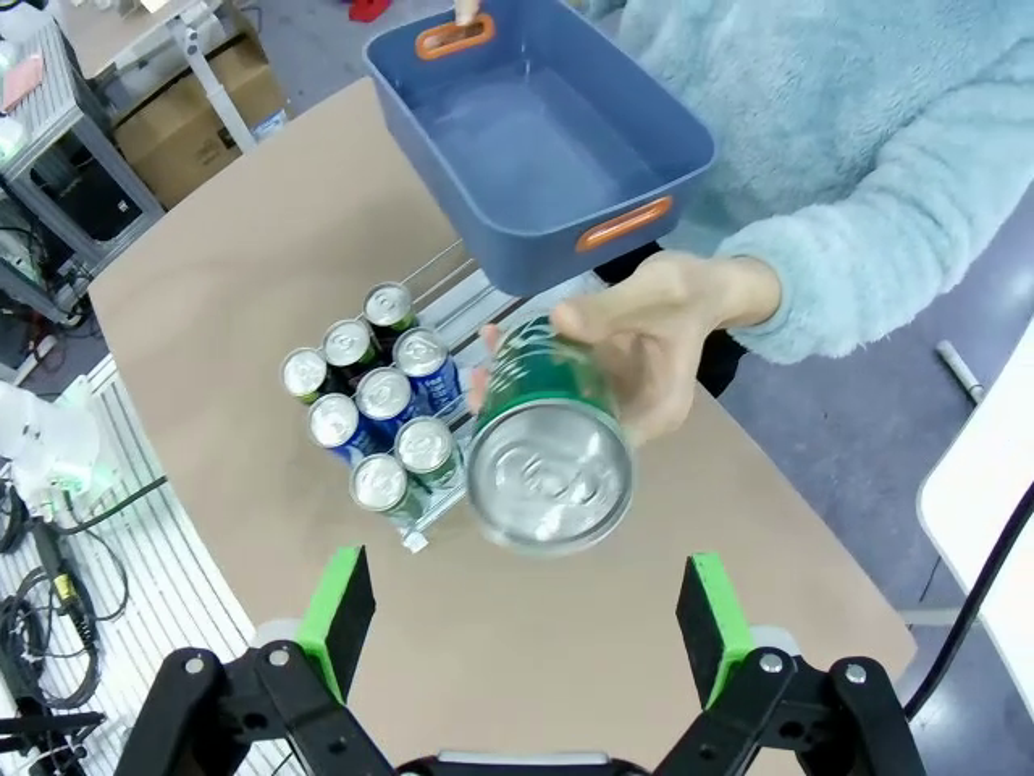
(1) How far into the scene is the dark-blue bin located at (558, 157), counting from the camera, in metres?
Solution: 0.496 m.
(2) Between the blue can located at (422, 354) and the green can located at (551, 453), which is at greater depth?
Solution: The blue can.
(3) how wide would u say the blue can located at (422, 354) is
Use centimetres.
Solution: 4.5 cm.
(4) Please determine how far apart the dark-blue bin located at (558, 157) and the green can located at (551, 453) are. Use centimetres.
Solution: 37.1 cm.
